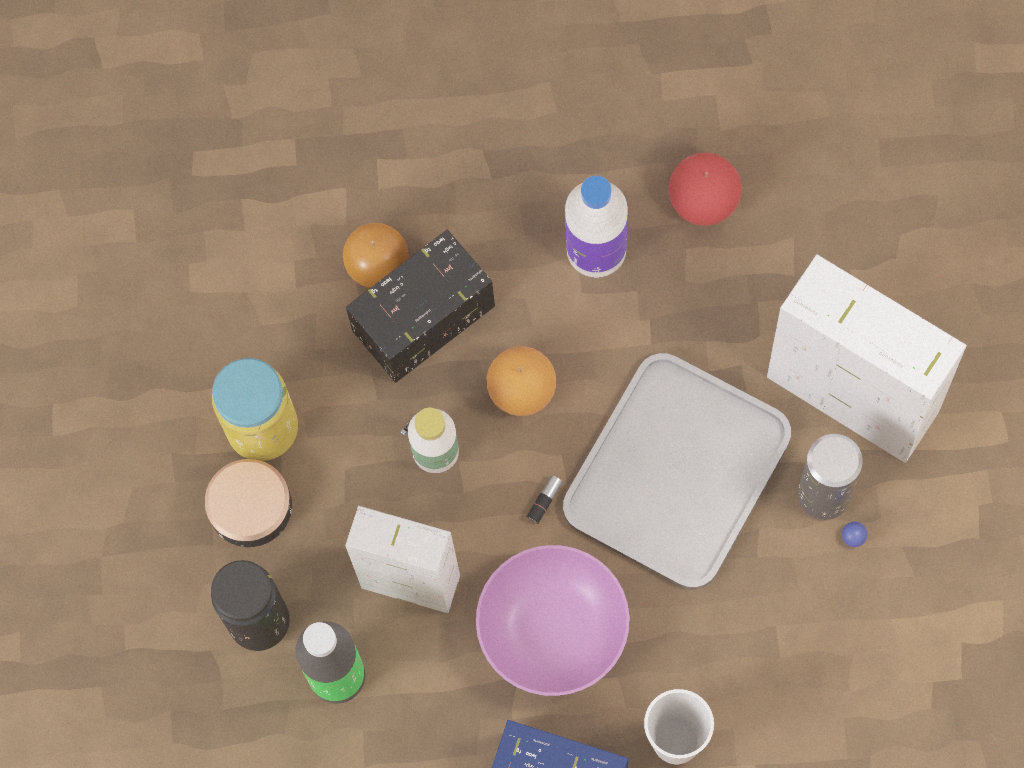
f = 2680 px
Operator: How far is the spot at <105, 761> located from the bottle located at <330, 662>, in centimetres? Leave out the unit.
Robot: 29
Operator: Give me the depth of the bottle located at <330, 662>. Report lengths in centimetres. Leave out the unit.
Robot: 251
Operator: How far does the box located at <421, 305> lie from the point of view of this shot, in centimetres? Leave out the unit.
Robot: 268
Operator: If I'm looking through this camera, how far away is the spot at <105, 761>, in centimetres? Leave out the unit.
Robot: 264
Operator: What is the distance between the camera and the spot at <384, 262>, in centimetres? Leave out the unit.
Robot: 272
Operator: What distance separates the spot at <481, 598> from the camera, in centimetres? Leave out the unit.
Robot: 263
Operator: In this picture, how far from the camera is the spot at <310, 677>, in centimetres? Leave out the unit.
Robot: 254
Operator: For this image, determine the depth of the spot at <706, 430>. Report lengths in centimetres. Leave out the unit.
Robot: 272
